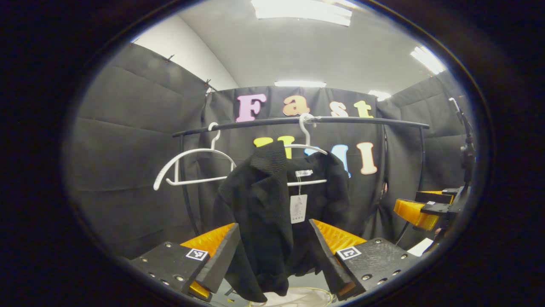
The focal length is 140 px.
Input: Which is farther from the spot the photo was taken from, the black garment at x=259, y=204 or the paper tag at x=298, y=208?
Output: Of the pair the black garment at x=259, y=204 and the paper tag at x=298, y=208, the one farther out is the paper tag.
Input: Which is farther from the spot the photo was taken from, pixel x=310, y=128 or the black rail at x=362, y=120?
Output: Of the pair pixel x=310, y=128 and the black rail at x=362, y=120, the one farther out is pixel x=310, y=128.
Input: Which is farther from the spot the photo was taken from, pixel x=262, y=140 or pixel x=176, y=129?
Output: Of the pair pixel x=262, y=140 and pixel x=176, y=129, the one farther out is pixel x=262, y=140.
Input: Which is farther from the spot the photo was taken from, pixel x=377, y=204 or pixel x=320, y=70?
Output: Of the pair pixel x=377, y=204 and pixel x=320, y=70, the one farther out is pixel x=320, y=70.
